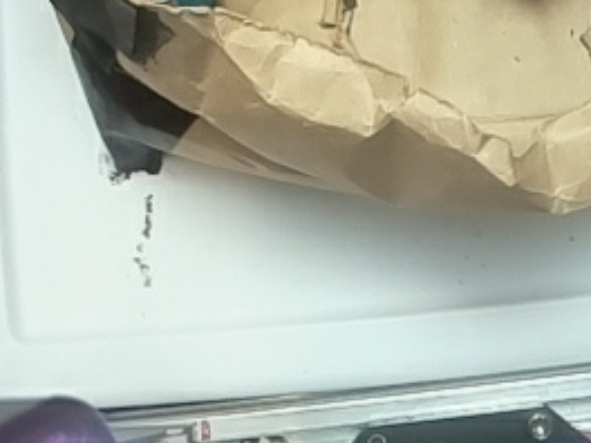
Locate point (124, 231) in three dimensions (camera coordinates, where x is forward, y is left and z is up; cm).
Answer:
(30.5, 6.9, -0.4)

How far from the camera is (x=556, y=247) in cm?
28.2

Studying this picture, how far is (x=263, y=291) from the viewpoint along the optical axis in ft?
0.97

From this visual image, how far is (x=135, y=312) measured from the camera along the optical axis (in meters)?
0.30

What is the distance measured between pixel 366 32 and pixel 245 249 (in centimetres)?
9.7

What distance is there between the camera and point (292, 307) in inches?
11.60

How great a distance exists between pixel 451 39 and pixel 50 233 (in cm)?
17.8

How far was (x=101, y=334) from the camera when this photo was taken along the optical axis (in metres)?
0.30

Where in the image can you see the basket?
(462, 117)

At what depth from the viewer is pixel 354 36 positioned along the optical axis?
0.28 m

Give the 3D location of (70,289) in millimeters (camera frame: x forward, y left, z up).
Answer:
(307, 90, -27)

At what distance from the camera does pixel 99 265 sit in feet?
1.00

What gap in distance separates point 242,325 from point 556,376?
0.12 metres

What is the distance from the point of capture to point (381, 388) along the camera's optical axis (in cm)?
29.1

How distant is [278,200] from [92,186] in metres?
0.08

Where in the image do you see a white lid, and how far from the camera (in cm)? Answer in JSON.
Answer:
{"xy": [439, 271], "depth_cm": 28.8}
